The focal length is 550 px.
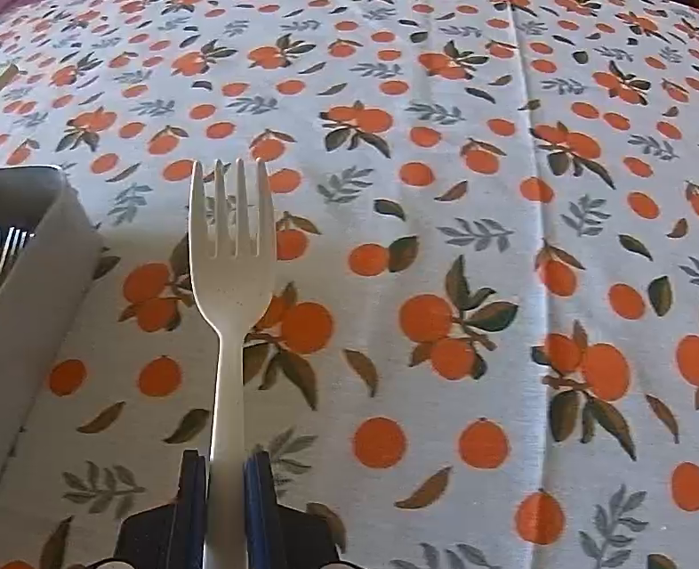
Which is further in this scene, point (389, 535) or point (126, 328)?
point (126, 328)

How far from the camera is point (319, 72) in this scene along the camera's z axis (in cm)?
39.0

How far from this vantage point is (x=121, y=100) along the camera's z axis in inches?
15.60

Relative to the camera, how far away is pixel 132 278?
269 mm

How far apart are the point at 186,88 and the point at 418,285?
0.840ft

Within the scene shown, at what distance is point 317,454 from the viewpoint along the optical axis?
205mm

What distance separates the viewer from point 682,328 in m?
0.23

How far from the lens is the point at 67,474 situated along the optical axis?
19.9 centimetres

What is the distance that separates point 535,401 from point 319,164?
0.18m

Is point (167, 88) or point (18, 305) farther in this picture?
point (167, 88)

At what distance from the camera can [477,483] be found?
0.639 ft

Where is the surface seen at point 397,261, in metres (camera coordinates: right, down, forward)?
(0.024, -0.011, 0.265)

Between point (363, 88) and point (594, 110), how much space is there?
0.17m

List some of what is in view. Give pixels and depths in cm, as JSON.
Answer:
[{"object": "white fork", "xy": [230, 305], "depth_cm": 15.3}]

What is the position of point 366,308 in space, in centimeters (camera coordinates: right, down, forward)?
(0.8, 1.1, 24.8)

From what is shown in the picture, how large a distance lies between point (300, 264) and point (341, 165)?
8.0 centimetres

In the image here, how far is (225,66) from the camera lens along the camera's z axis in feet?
1.35

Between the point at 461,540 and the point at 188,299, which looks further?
the point at 188,299
